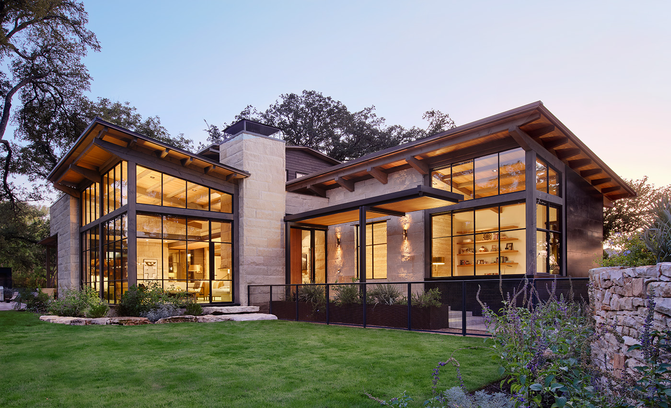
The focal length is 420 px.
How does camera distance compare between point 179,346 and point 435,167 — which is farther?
point 435,167

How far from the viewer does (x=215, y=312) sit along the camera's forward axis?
41.9 feet

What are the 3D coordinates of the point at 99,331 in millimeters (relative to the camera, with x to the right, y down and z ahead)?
(-5203, 2806, 9320)

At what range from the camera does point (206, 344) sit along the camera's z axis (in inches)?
303

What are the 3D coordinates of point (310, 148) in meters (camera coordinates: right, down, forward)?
(-1.25, -2.80, 21.42)

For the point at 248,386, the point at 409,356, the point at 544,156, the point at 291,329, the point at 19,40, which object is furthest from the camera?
the point at 19,40

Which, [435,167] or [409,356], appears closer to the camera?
[409,356]

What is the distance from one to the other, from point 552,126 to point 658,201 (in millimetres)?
7123

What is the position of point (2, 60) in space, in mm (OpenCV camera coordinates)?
(-15751, -6794, 19938)

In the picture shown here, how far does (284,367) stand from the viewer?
19.1ft

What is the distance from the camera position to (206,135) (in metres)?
42.1

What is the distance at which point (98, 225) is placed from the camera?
14.8 m

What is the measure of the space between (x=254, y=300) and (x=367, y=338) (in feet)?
22.4

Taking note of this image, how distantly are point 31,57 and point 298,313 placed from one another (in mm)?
19841

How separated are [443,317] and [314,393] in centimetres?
528

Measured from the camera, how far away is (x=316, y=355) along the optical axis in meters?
6.59

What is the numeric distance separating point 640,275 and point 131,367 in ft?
19.9

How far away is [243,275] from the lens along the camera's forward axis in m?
14.0

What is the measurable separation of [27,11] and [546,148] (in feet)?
68.2

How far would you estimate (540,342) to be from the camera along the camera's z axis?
330cm

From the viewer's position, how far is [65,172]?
1524 cm

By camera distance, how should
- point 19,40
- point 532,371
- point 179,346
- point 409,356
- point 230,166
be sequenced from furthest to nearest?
point 19,40 > point 230,166 > point 179,346 > point 409,356 > point 532,371

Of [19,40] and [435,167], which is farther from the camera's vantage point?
[19,40]
